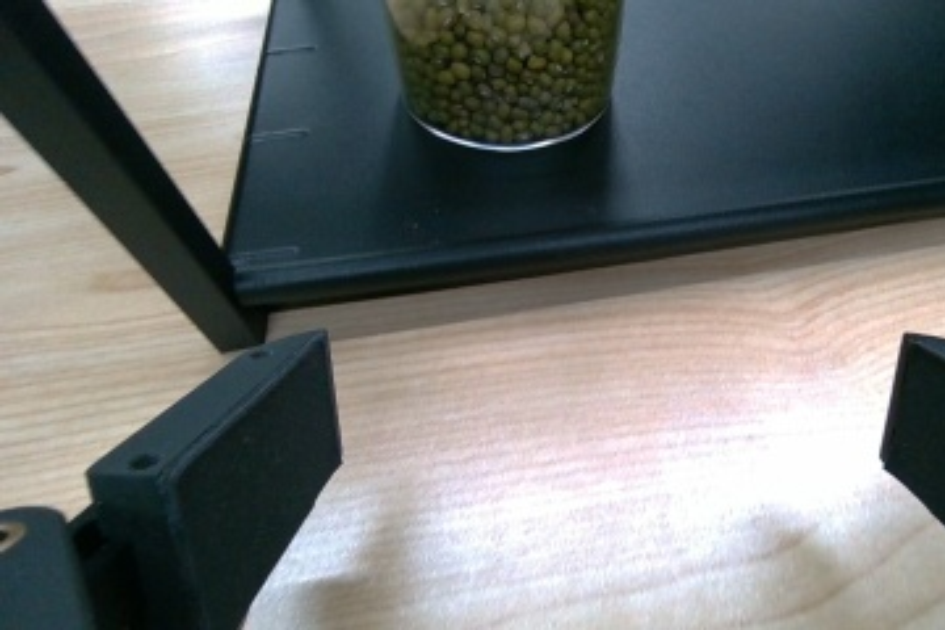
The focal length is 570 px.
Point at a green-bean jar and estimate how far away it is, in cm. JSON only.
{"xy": [505, 59], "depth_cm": 13.8}
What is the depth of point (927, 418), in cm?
8.3
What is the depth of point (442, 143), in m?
0.160
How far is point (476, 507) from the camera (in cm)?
11.0
